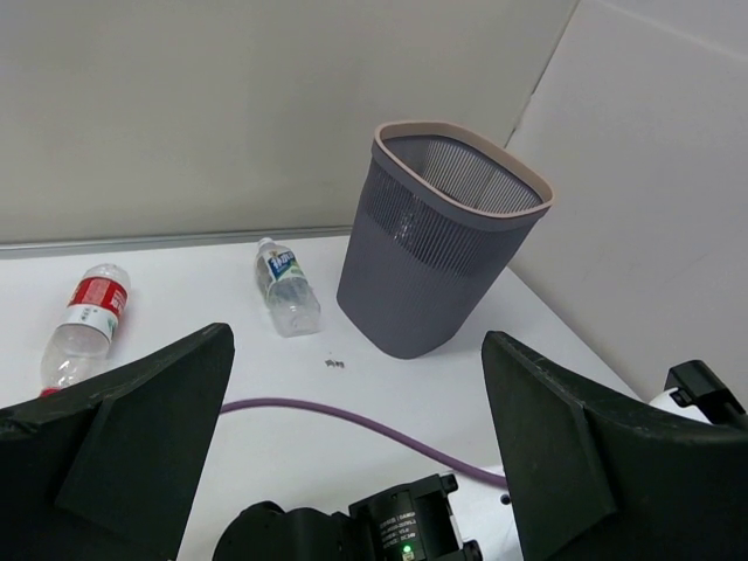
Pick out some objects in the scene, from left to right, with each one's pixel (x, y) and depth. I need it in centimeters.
1. clear plastic bottle: [76, 351]; 53.2 cm
2. clear plastic bottle: [295, 310]; 73.4 cm
3. gray trash bin: [443, 208]; 56.7 cm

